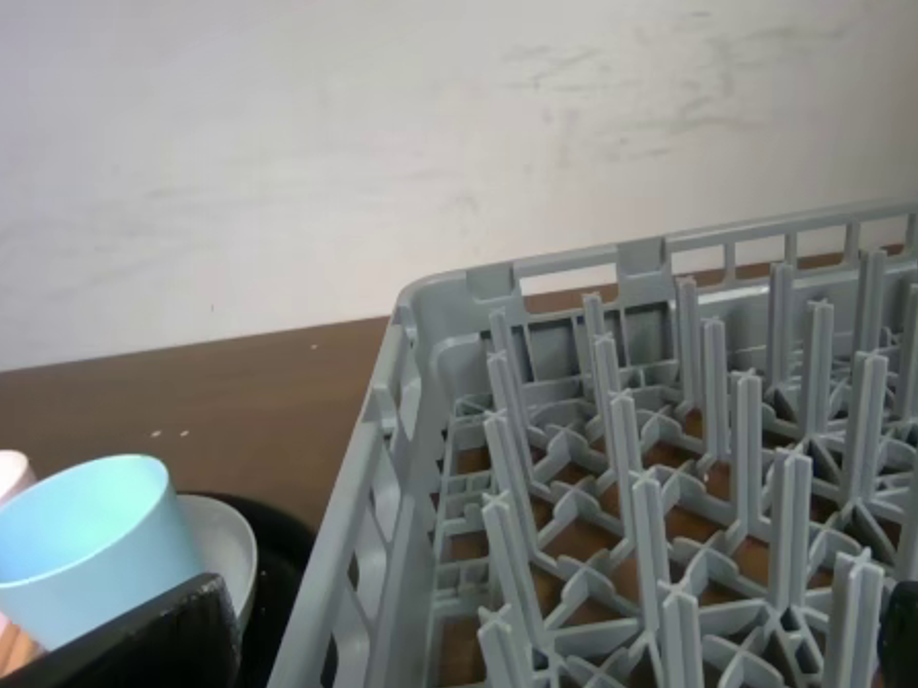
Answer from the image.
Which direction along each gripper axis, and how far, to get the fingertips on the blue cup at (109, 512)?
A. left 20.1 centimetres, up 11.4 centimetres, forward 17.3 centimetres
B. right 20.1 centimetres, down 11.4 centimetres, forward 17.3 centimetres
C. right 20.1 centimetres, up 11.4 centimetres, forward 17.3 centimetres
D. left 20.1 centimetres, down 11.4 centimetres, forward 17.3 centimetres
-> D
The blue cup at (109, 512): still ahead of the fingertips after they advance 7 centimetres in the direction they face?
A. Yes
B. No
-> A
